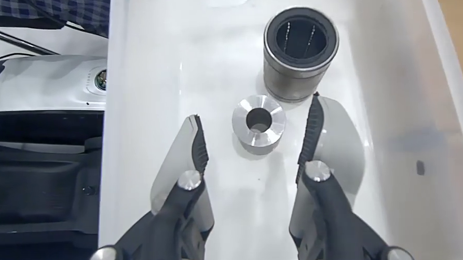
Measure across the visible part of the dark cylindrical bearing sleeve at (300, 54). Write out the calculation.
Real size ≈ 4.8 cm
Endpoints: (263, 54), (335, 54)
Apparent size = 335 − 263 = 72 px
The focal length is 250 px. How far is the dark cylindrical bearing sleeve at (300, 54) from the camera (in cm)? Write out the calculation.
Distance from the camera = focal length × real size / apparent size = 250 × 4.8 / 72 = 16.7 cm
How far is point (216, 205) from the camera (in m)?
0.206
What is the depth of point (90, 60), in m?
0.499
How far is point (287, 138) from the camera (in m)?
0.220
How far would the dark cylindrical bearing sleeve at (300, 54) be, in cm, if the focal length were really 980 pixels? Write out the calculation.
Distance from the camera = focal length × real size / apparent size = 980 × 4.8 / 72 = 65.3 cm
